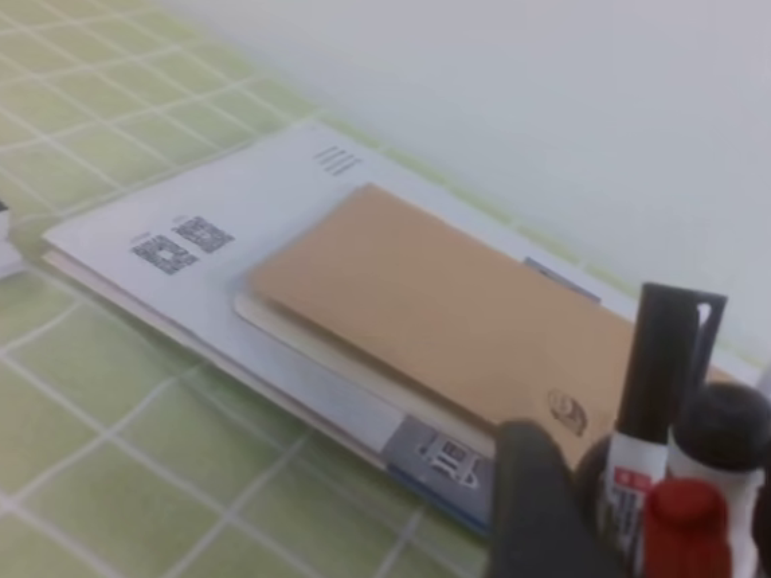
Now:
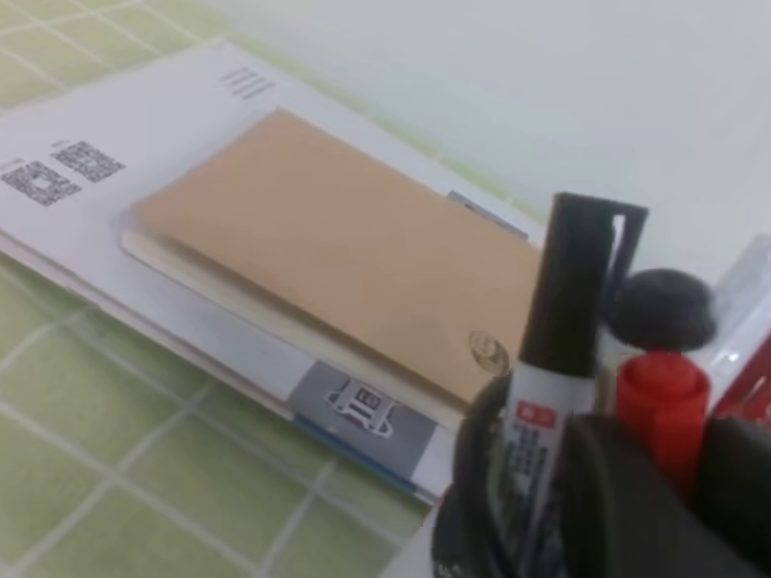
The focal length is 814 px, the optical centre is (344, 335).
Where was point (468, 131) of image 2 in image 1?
[542, 200]
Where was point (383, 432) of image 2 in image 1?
[469, 483]
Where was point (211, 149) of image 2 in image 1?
[308, 222]
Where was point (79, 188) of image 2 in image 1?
[197, 259]
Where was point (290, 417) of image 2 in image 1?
[384, 467]
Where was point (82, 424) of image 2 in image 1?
[200, 468]
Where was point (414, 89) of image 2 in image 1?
[491, 162]
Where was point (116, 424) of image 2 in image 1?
[229, 469]
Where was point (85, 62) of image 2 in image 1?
[194, 143]
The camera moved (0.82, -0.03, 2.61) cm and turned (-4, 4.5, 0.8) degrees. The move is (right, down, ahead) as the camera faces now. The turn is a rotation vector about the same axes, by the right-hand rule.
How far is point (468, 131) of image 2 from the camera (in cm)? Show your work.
In image 1: (542, 200)
Lens distortion: small
Corrected for the turn = (542, 200) rotated by (4, -4.5, -0.8) degrees = (475, 141)
Parallax in y = 141 - 131 = 10 px
Pixels from centre = 141 - 335 = -194 px
Depth = (focal length * move down - pixels from centre * move ahead) / parallax = (814 * (-0.03) - (-194) * 2.61) / 10 = (-24.42 - (-506.34)) / 10 = 481.92 / 10 = 48.2 cm
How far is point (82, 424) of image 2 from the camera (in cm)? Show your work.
In image 1: (200, 468)
Lens distortion: small
Corrected for the turn = (200, 468) rotated by (4, -4.5, -0.8) degrees = (136, 414)
Parallax in x = 136 - 82 = 54 px
Pixels from centre = 136 - 344 = -208 px
Depth = (focal length * move right - pixels from centre * move ahead) / parallax = (814 * 0.82 - (-208) * 2.61) / 54 = (667.48 - (-542.88)) / 54 = 1210.36 / 54 = 22.4 cm
